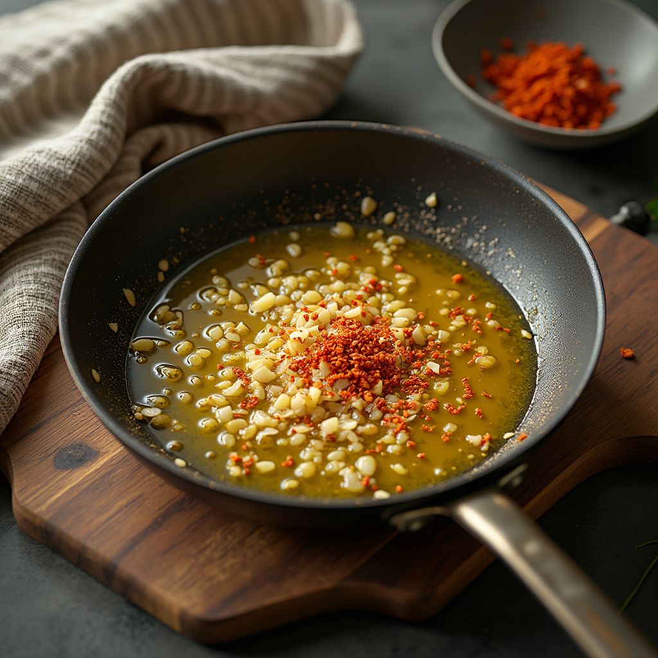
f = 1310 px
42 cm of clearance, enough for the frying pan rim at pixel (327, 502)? Yes.
